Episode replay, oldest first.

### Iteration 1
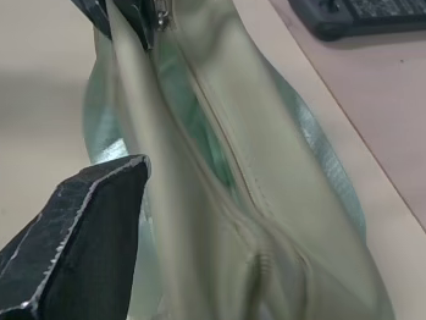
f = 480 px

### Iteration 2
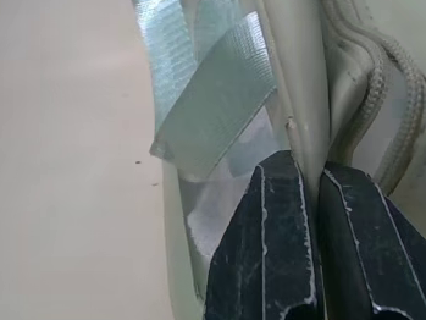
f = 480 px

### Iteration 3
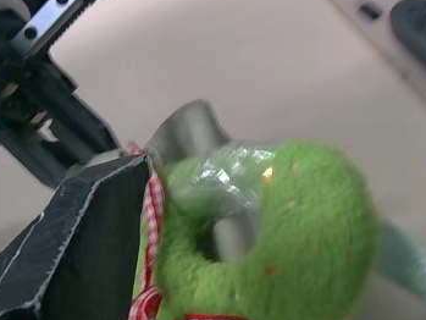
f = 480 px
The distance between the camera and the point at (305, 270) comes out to 5 inches.
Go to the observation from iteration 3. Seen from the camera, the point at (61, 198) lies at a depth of 3 inches.
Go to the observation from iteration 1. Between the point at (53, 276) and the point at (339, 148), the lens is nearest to the point at (53, 276).
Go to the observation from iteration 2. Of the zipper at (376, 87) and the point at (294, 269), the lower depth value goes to the point at (294, 269).
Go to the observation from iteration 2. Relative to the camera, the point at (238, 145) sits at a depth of 5 inches.
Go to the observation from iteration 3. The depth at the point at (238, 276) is 5 inches.
